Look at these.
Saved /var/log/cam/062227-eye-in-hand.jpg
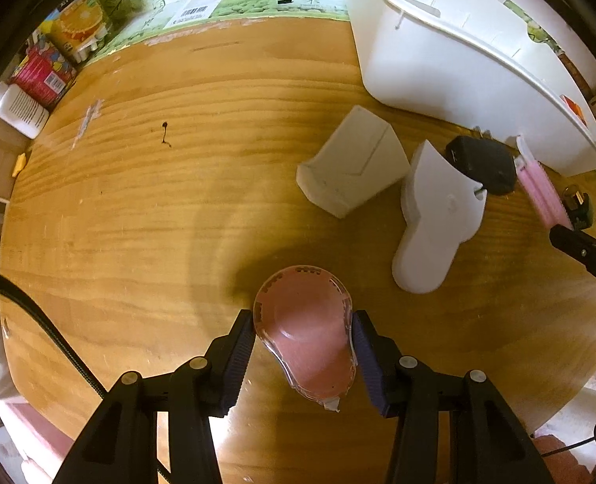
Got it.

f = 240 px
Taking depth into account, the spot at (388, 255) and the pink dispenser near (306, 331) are 2.5 in apart.
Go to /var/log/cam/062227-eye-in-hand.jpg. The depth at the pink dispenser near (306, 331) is 4.1 in.
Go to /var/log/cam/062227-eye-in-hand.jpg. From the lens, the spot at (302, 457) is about 4.3 in away.
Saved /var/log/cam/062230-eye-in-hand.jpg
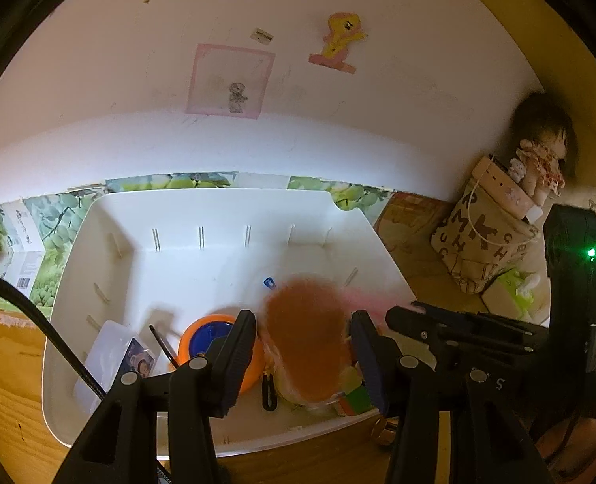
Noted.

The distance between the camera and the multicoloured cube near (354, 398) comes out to 5.6 in.
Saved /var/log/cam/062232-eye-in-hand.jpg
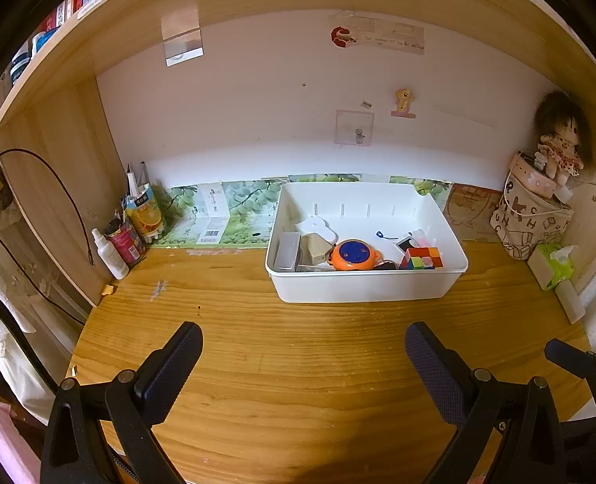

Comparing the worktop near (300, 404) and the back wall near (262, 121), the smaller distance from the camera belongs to the worktop.
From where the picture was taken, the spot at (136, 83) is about 13.4 in away.
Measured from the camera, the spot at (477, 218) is 20.0 in away.
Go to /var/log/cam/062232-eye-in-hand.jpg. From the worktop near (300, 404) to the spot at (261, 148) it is 17.6 in.
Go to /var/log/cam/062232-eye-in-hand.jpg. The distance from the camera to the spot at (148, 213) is 18.8 in.
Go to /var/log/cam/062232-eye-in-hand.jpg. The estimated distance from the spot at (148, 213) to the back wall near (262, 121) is 12.7 in.
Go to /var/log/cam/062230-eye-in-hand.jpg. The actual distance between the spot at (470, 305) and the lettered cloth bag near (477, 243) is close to 4.5 in.
